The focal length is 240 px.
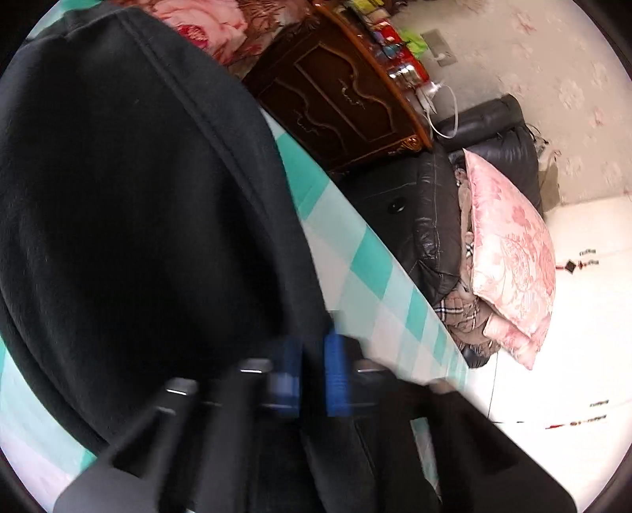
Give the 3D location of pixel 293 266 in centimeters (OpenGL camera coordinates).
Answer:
(-1.0, -0.3, -12.3)

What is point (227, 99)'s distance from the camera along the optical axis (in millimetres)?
120

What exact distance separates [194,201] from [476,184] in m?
0.753

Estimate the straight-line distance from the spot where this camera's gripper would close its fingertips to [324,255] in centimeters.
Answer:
6.0

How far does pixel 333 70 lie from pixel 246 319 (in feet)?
2.249

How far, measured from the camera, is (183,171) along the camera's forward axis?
103mm

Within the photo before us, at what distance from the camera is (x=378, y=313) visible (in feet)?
0.702

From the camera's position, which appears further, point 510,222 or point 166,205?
point 510,222

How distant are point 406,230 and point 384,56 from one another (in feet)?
1.859

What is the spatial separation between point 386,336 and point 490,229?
1.618ft

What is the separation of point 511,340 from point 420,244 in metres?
0.595

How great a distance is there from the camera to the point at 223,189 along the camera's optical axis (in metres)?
0.118

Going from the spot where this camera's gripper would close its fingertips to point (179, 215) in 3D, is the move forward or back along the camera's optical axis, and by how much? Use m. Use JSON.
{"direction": "back", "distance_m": 0.030}

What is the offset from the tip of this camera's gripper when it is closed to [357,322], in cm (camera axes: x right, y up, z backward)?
(3.5, -1.6, -6.0)

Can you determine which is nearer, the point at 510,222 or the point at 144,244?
the point at 144,244

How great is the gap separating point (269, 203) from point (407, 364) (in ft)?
0.751

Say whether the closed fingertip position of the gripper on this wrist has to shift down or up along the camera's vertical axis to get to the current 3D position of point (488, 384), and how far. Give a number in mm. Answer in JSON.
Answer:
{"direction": "down", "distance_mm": 554}

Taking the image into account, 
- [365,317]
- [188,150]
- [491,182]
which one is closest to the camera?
[188,150]

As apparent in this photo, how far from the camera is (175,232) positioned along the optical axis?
9.8cm

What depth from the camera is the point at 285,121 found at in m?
0.706

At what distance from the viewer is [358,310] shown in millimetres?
194

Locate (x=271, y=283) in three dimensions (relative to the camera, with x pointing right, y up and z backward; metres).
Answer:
(-0.023, -0.012, -0.131)

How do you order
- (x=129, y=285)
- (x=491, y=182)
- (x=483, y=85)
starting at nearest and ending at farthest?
(x=129, y=285), (x=491, y=182), (x=483, y=85)

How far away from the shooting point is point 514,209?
0.509 m

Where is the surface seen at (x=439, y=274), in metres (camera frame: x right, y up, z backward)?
(0.257, -0.029, -0.456)

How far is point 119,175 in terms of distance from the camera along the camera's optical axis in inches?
3.10
